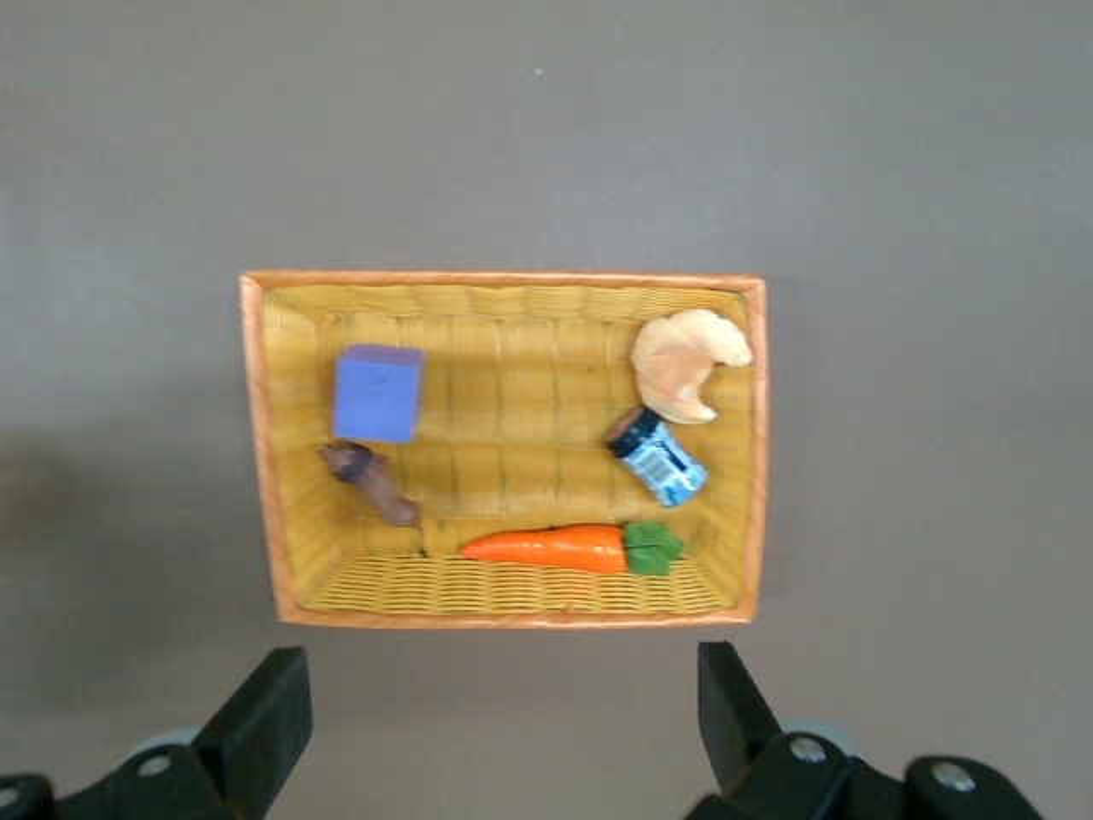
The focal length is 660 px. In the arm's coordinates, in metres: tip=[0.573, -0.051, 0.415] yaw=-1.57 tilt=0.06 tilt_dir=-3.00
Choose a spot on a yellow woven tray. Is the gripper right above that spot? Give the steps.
Yellow woven tray: at (530, 376)
Where the gripper would land: (528, 397)
Error right in the image ≈ 0.001 m
Error up in the image ≈ 0.018 m
Image right, in the arm's axes = (cos(yaw), sin(yaw)) = (cos(-1.57), sin(-1.57)) = (0.001, -1.000)
Image up, in the arm's axes = (-sin(yaw), cos(yaw)) = (1.000, 0.001)
Move = error right * image right + error up * image up = 0.001 * (0.001, -1.000) + 0.018 * (1.000, 0.001) = (0.018, -0.001) m
Goal = tip + move = (0.573, -0.051) + (0.018, -0.001) = (0.591, -0.052) m
Length of the move = sqrt(0.018^2 + (-0.001)^2) = 0.018 m
Lined up (within 0.02 m)? 0.018 < 0.02, so yes
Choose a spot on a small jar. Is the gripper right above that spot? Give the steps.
Small jar: at (639, 436)
Where the gripper would land: (528, 397)
Error right in the image ≈ 0.090 m
Error up in the image ≈ -0.028 m
Image right, in the arm's axes = (cos(yaw), sin(yaw)) = (cos(-1.57), sin(-1.57)) = (0.001, -1.000)
Image up, in the arm's axes = (-sin(yaw), cos(yaw)) = (1.000, 0.001)
Move = error right * image right + error up * image up = 0.090 * (0.001, -1.000) + (-0.028) * (1.000, 0.001) = (-0.028, -0.090) m
Goal = tip + move = (0.573, -0.051) + (-0.028, -0.090) = (0.545, -0.141) m
Length of the move = sqrt((-0.028)^2 + (-0.090)^2) = 0.094 m
Lined up (within 0.02 m)? 0.094 >= 0.02, so no
